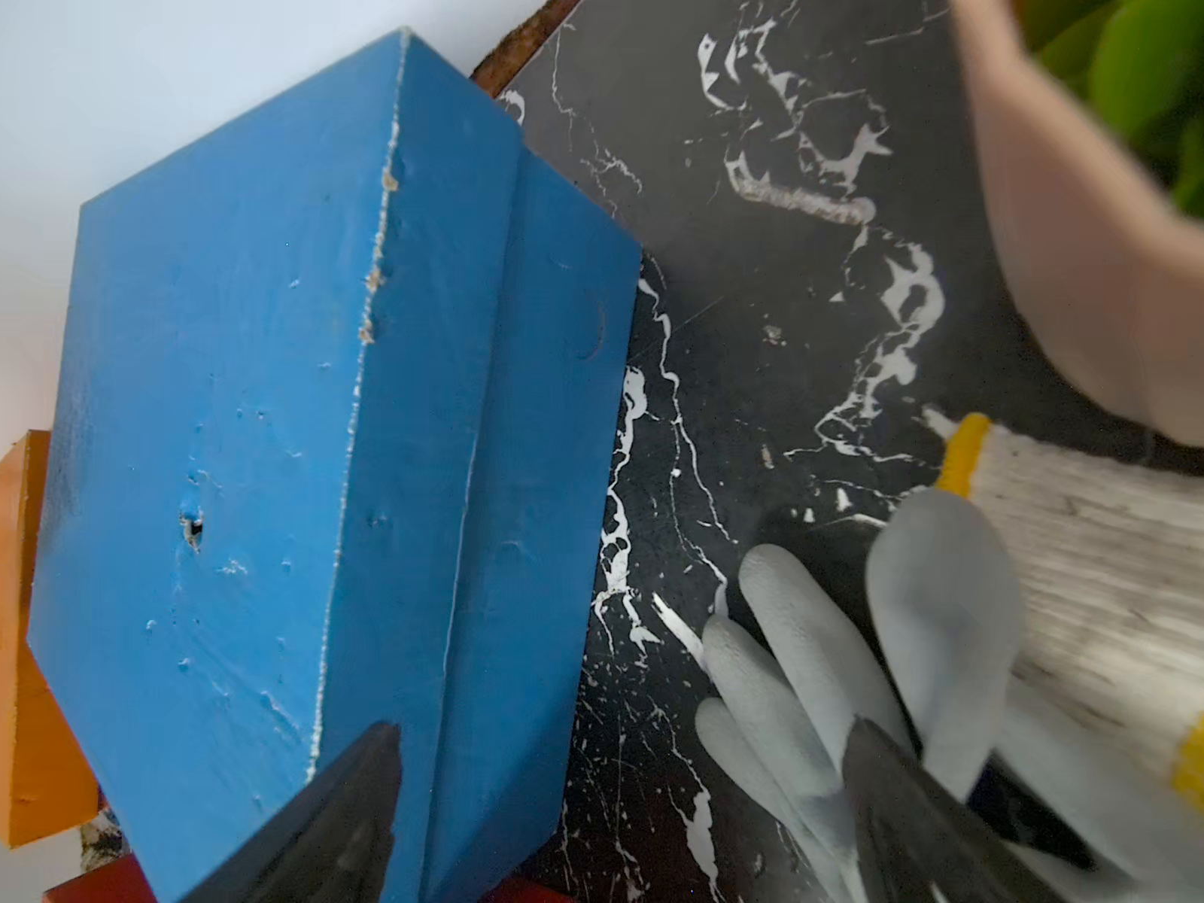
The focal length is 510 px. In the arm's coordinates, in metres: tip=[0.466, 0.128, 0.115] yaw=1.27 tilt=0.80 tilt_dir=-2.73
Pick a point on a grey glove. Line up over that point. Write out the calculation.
Grey glove: pixel (824, 664)
Where the gripper would land: (767, 655)
Gap right in the image ≈ 0.018 m
Gap up in the image ≈ 0.002 m
Image right, in the arm's axes = (cos(yaw), sin(yaw)) = (cos(1.27), sin(1.27)) = (0.296, 0.955)
Image up, in the arm's axes = (-sin(yaw), cos(yaw)) = (-0.955, 0.296)
Move = gap right * image right + gap up * image up = 0.018 * (0.296, 0.955) + 0.002 * (-0.955, 0.296) = (0.003, 0.018) m
New position = tip + move = (0.466, 0.128) + (0.003, 0.018) = (0.469, 0.146) m
Distance to move = sqrt(0.003^2 + 0.018^2) = 0.018 m
Lined up before the move (within 0.02 m)? 0.018 < 0.02, so yes
